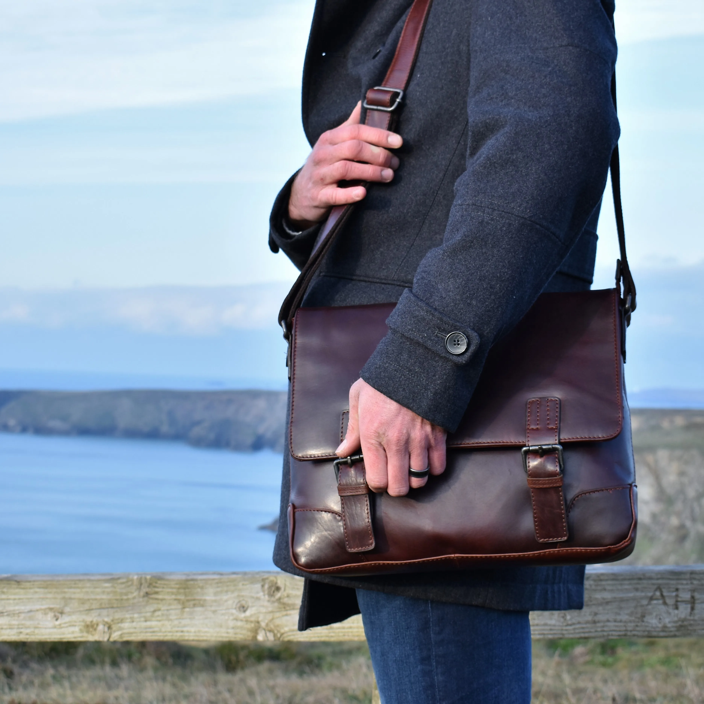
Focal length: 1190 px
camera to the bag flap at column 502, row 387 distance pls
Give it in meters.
1.325
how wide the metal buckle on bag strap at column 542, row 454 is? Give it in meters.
0.045
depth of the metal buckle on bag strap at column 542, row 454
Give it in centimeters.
128.4
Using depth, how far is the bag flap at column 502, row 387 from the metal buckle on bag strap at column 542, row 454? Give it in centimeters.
9.0
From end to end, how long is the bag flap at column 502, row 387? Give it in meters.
0.374
